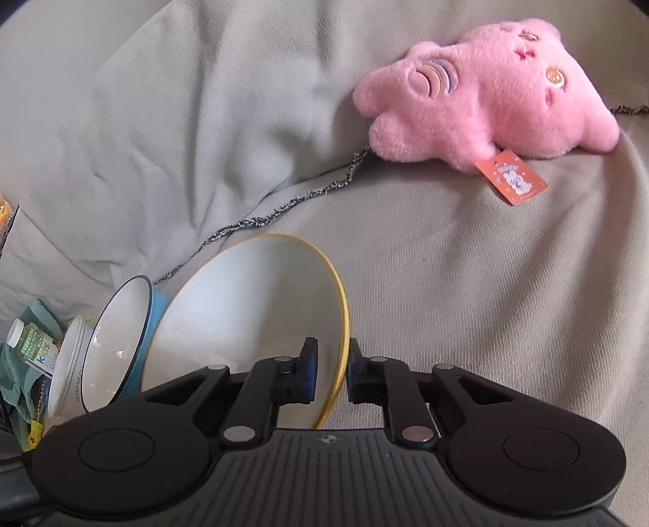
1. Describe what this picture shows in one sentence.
A black gripper faces a light grey cloth with a pink plush toy on it, with a yellow-rimmed bowl, a blue bowl and a small bottle with a white cap towards the left.
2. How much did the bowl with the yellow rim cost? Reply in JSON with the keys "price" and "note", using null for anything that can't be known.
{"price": null, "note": "The photo does not show what the bowl cost."}
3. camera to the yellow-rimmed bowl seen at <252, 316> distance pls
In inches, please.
7.3 in
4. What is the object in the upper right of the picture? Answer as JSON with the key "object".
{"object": "pink plush toy"}
